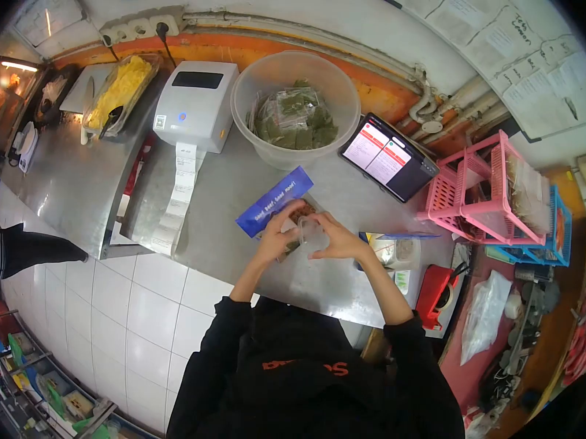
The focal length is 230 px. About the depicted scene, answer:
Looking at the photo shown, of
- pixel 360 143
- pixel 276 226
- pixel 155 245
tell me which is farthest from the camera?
pixel 360 143

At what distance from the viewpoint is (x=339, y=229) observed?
45.1 centimetres

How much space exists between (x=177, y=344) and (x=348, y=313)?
4.403ft

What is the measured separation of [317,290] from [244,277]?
0.26m

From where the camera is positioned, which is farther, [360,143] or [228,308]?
[360,143]

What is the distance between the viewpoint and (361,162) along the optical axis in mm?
605

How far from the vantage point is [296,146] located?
20.19 inches

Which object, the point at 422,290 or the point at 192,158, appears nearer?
the point at 192,158

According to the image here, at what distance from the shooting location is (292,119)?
1.715 ft

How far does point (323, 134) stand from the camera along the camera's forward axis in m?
0.53

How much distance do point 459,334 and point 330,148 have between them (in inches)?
30.85

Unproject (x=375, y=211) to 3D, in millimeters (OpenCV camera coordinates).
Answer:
(238, -25, 623)

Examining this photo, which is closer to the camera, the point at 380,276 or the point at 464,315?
the point at 380,276

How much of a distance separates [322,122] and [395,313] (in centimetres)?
47.9

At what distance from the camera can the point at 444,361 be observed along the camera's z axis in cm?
55.8

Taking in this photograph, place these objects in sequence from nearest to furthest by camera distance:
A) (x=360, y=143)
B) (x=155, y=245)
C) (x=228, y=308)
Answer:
(x=228, y=308), (x=155, y=245), (x=360, y=143)

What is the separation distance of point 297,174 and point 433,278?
559mm

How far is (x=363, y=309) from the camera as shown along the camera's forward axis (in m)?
0.59

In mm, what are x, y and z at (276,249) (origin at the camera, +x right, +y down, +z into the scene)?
(-30, 55, 413)

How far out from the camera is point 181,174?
0.56 meters

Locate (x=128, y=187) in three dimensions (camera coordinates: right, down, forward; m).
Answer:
(-0.648, -0.134, 0.711)

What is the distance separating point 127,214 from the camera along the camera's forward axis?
21.79 inches

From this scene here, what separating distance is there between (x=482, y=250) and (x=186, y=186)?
999mm
